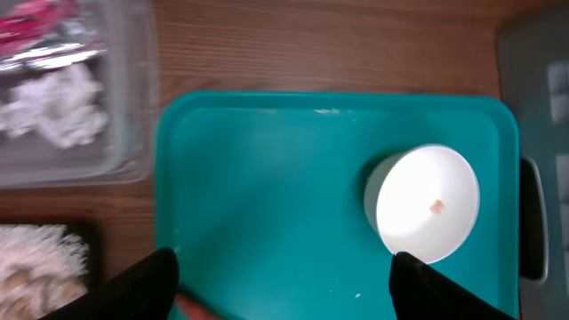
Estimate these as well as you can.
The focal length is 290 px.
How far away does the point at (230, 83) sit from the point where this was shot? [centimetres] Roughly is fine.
30 cm
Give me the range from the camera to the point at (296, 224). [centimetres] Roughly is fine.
31 cm
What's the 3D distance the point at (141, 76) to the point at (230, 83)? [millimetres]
86 mm
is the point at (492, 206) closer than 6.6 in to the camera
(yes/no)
no
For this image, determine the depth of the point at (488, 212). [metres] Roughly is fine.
0.35 m
